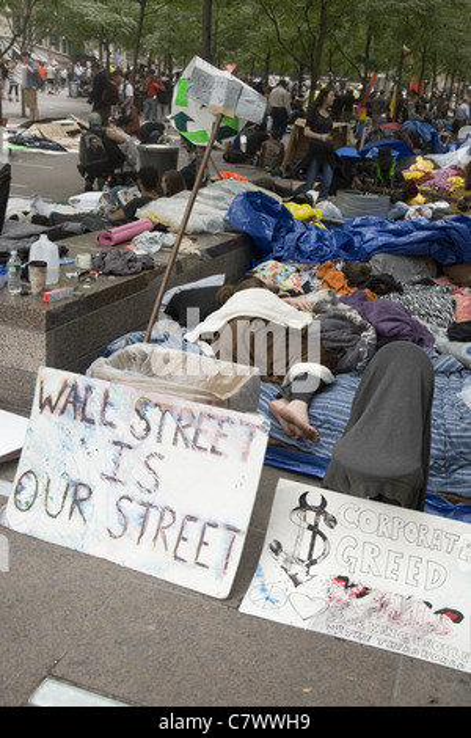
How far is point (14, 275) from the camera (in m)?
4.480
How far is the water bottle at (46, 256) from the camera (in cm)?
487.5
